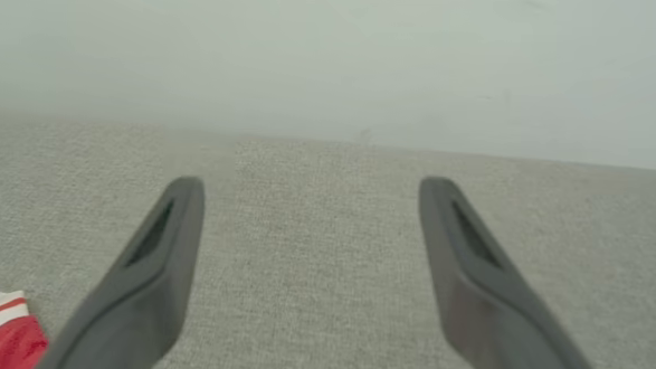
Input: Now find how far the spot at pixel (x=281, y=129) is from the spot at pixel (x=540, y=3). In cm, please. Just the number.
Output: 30.3
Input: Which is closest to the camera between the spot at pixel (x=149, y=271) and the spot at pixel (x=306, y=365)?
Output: spot at pixel (x=149, y=271)
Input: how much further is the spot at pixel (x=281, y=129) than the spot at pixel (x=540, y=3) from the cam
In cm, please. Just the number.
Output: 10.4
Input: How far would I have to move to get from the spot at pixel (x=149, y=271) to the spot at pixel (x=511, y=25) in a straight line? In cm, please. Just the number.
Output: 53.5
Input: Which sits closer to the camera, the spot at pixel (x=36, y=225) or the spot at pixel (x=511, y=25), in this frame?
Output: spot at pixel (x=36, y=225)
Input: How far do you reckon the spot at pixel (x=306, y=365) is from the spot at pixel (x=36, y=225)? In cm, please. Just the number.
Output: 17.7
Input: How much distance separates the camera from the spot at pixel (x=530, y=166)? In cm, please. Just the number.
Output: 41.5
